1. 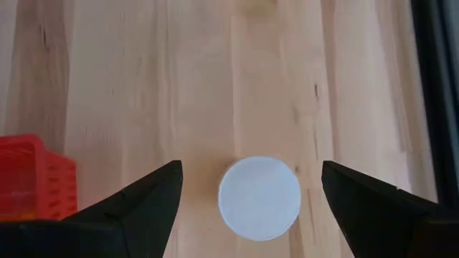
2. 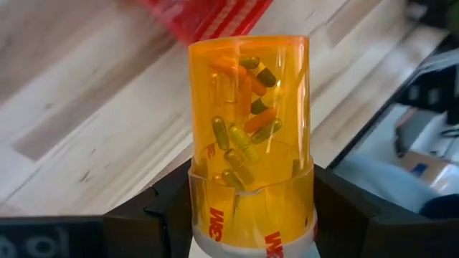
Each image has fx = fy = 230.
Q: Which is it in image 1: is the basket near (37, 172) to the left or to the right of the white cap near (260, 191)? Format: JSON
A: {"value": "left"}
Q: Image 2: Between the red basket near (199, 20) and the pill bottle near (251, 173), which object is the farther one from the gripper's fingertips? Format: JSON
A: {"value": "red basket"}
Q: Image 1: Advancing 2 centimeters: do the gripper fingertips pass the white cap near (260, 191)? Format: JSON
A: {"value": true}
